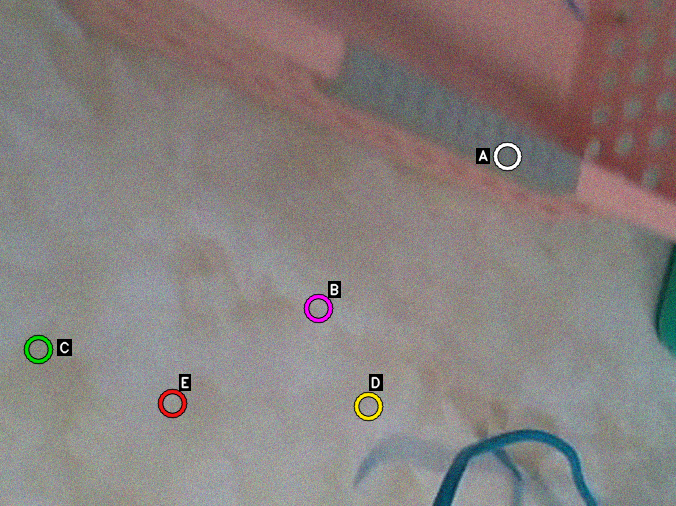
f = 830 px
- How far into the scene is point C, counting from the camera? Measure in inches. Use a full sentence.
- The z-distance from the camera to point C is 9.6 inches.
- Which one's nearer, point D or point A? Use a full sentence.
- Measured from the camera, the closer of point D and point A is point A.
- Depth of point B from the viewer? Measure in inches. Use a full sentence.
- The camera's distance to point B comes out to 11.2 inches.
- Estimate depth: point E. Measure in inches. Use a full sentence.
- The estimated depth of point E from the camera is 10.3 inches.
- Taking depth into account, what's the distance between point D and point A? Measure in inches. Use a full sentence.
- The 3D distance between point D and point A comes to 4.4 inches.
